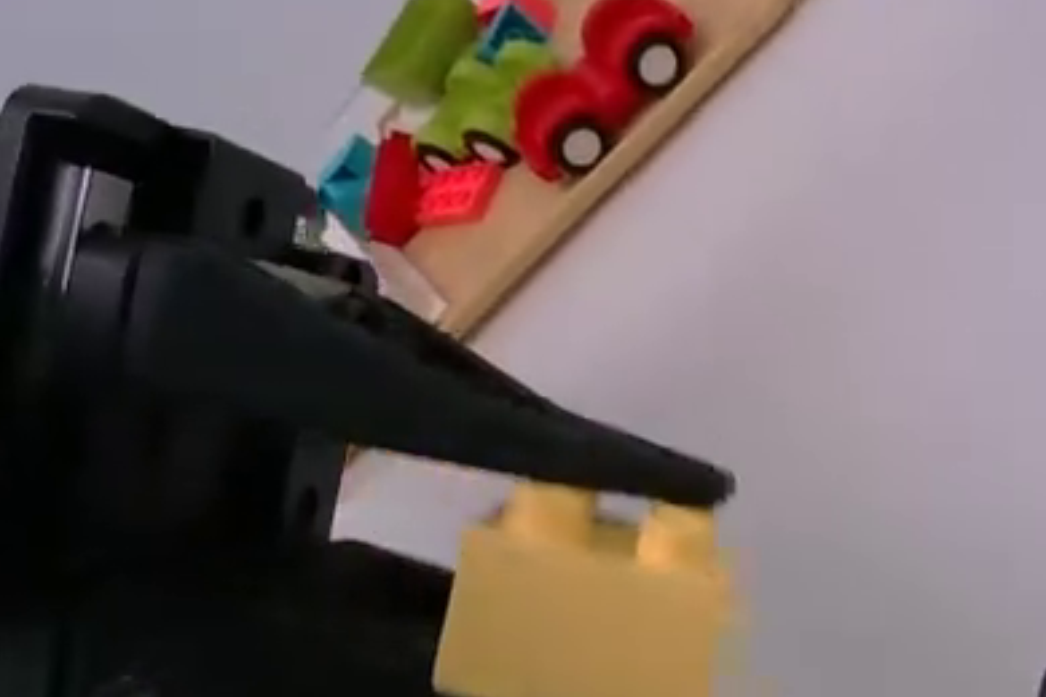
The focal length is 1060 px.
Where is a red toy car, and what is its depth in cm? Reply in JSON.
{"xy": [575, 111], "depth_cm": 45.7}
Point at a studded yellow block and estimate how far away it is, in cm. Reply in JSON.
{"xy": [588, 620], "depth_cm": 12.1}
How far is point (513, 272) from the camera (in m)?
0.463
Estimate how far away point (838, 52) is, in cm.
39.7
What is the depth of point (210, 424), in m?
0.159
